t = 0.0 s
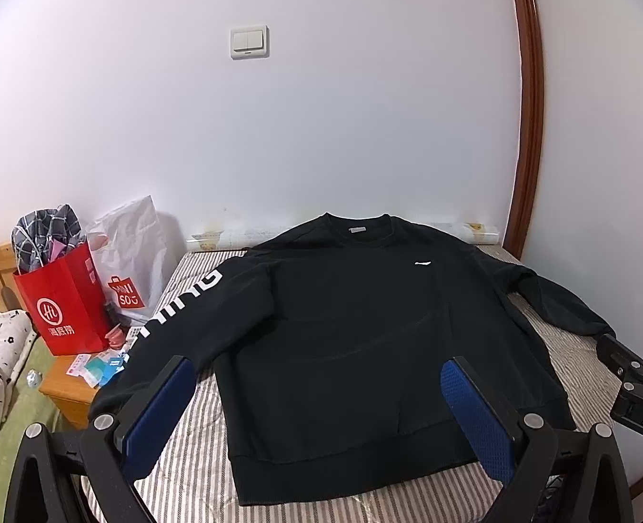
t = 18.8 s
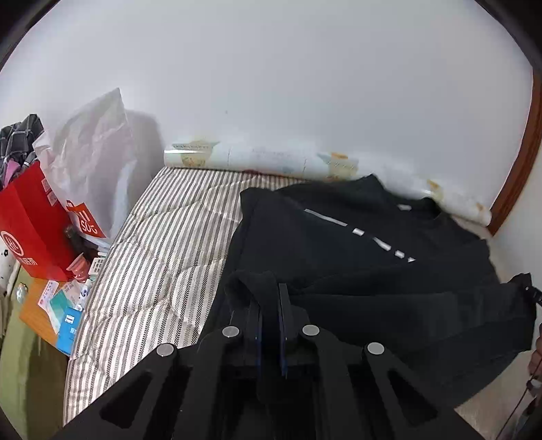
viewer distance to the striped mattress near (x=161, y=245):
22 cm
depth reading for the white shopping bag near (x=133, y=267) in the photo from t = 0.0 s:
60 cm
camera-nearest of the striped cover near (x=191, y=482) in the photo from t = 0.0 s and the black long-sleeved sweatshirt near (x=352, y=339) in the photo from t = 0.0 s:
the striped cover
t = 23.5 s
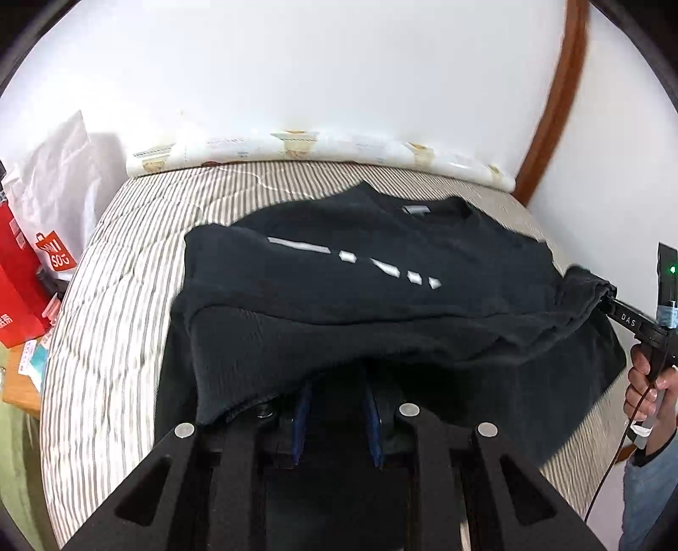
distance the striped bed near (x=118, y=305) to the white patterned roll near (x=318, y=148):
37 cm
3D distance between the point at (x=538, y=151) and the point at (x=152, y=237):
88 cm
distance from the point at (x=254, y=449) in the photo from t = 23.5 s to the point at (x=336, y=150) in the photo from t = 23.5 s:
44 cm
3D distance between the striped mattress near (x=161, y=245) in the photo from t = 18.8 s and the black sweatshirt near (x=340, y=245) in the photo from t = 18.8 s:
20 cm
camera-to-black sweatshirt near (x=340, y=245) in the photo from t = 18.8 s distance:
22 cm
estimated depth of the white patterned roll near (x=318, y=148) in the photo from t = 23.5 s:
39 cm
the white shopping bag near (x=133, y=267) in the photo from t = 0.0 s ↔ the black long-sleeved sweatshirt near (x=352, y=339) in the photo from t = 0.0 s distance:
54 cm
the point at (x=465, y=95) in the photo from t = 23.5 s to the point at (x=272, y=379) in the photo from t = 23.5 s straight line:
61 cm
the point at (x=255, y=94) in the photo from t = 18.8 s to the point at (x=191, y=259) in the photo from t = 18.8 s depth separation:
9 cm
